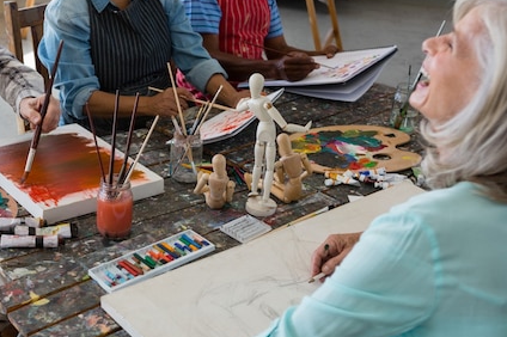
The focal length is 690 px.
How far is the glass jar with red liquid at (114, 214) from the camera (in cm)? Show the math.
Edges: (115, 184), (114, 239)
Actual span across the line of sight ≈ 11.3 cm
Span in pixels = √((115 − 114)² + (239 − 184)²) = 55 px
Distance = focal length × actual span ÷ span in pixels = 690 × 11.3 ÷ 55 = 141.8 cm
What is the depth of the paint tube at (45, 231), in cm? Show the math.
Edges: (12, 231), (77, 228)
Actual span across the line of sight ≈ 13.4 cm
Span in pixels = √((77 − 12)² + (231 − 228)²) = 65 px
Distance = focal length × actual span ÷ span in pixels = 690 × 13.4 ÷ 65 = 142.2 cm
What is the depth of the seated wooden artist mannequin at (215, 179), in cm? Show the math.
Edges: (215, 154), (215, 209)
Actual span across the line of sight ≈ 12.3 cm
Span in pixels = 209 − 154 = 55 px
Distance = focal length × actual span ÷ span in pixels = 690 × 12.3 ÷ 55 = 154.3 cm
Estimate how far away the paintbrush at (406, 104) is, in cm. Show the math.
Edges: (444, 19), (395, 128)
Actual span across the line of sight ≈ 35.2 cm
Span in pixels = √((444 − 395)² + (128 − 19)²) = 120 px
Distance = focal length × actual span ÷ span in pixels = 690 × 35.2 ÷ 120 = 202.4 cm
